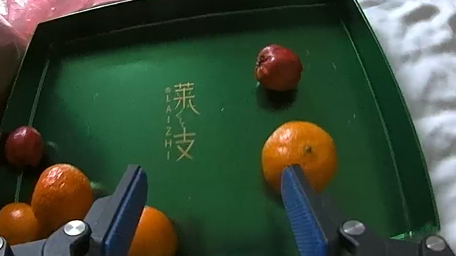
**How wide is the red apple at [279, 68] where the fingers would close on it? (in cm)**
3.2 cm

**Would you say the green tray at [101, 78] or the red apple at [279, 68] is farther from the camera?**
the green tray

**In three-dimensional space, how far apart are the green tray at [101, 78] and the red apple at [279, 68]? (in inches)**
5.8 in

